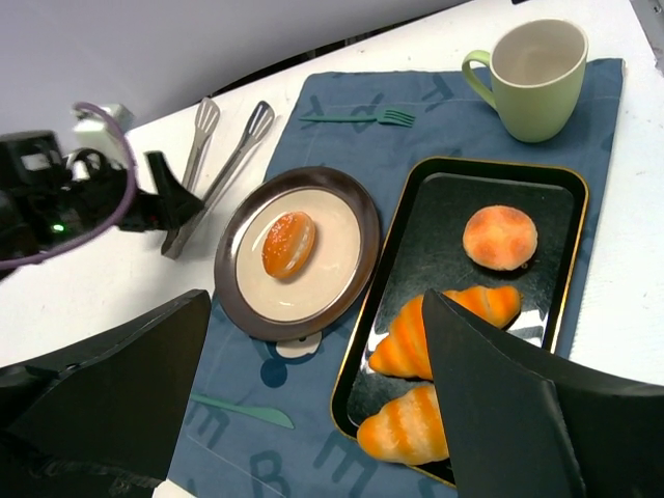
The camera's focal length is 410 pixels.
Q1. How far to the left or right of where the gripper is pointing is the green fork?
A1. 77 mm to the right, roughly.

Q2. If the end effector travels 91 mm straight along where it's pointed, does it stop short of the small golden-orange oval bread at (499,233)?
A2. yes

Q3. Is 400 mm more than the distance from the fingertips to the black gold-rimmed rectangular tray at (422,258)?
A3. yes

Q4. Camera view: the small golden-orange oval bread at (499,233) left or right of the gripper?
A4. My answer: right.

Q5. What is the distance that the fingertips are from the round dark-rimmed cream plate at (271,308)?
A5. Something like 348 mm.

Q6. If the end effector travels 700 mm straight along where it's pointed, does it stop short of the pale green mug?
A6. no

